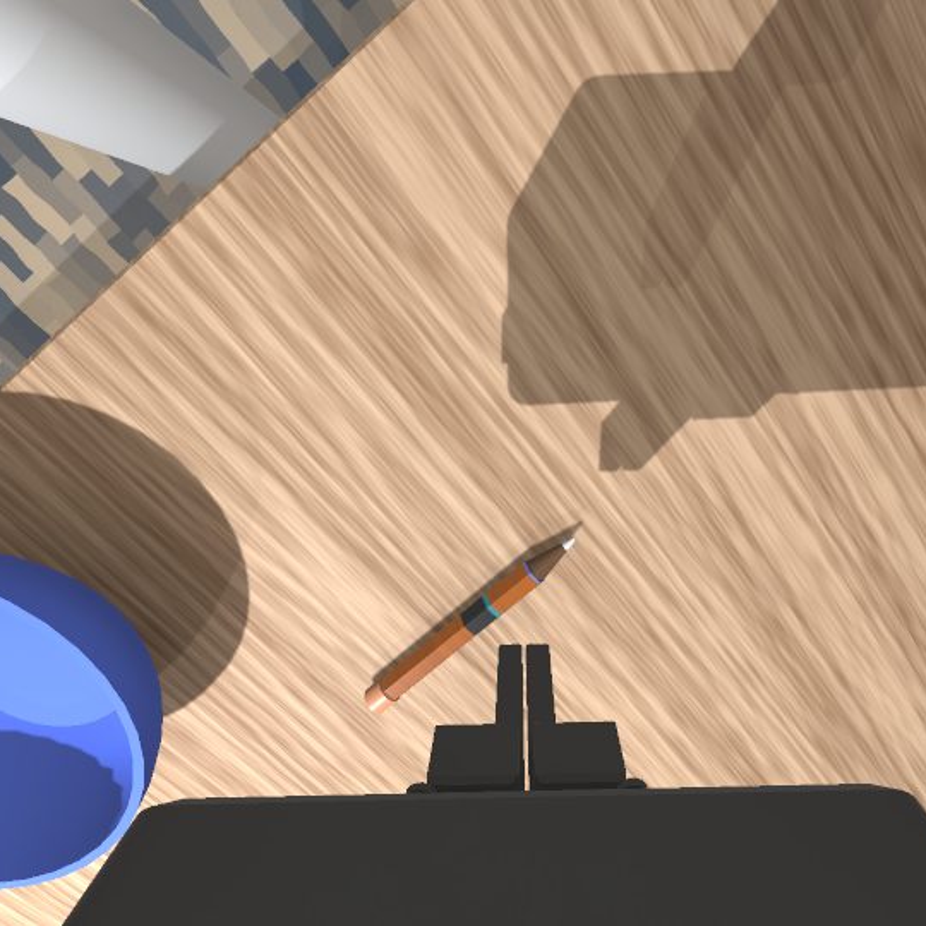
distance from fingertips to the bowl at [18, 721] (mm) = 201
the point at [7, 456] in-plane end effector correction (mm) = left: 165, up: 38
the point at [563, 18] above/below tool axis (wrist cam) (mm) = up: 156
